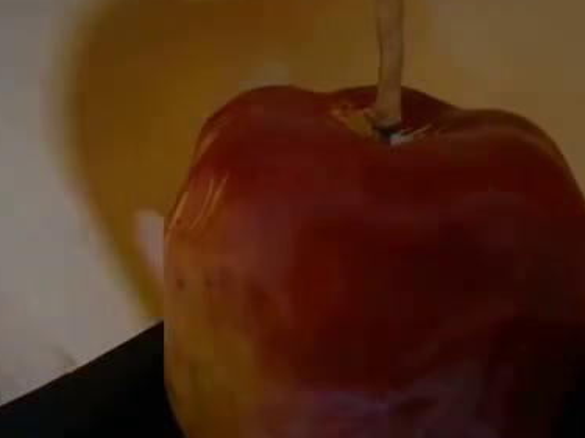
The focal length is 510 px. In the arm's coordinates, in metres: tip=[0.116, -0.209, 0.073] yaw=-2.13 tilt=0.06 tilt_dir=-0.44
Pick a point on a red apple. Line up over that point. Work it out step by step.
Red apple: pixel (384, 304)
Spot straight below the gripper: (363, 340)
Error right in the picture ≈ -0.001 m
Error up in the picture ≈ 0.026 m
Picture right, in the arm's axes = (cos(yaw), sin(yaw)) = (cos(-2.13), sin(-2.13)) = (-0.531, -0.848)
Picture up, in the arm's axes = (-sin(yaw), cos(yaw)) = (0.848, -0.531)
Move = error right · picture right + error up · picture up = -0.001 · (-0.531, -0.848) + 0.026 · (0.848, -0.531) = (0.023, -0.013) m
Target = tip + move = (0.116, -0.209) + (0.023, -0.013) = (0.139, -0.222) m
Length of the move = √(0.023² + (-0.013)²) = 0.026 m
Lined up before the move (within 0.02 m)? 0.026 ≥ 0.02, so no
